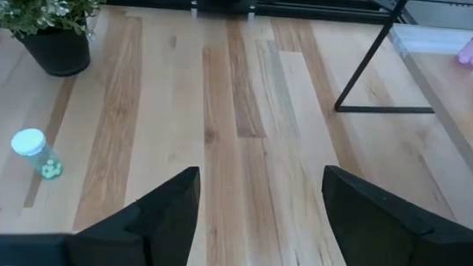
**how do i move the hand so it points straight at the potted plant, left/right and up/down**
The planar move that aligns the end effector with the potted plant is 205 mm left and 76 mm up.

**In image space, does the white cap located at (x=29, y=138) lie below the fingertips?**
No.

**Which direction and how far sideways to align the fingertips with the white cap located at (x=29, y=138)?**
The lateral move that lines the hand up with the white cap located at (x=29, y=138) is 206 mm left.

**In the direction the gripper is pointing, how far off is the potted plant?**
The remaining forward travel before the fingers are even with the potted plant is 203 mm.

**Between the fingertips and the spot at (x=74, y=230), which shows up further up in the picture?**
In the picture, the fingertips appear further up.

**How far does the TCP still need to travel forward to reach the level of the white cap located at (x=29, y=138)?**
The fingertips would draw level with the white cap located at (x=29, y=138) after a forward move of 149 mm.

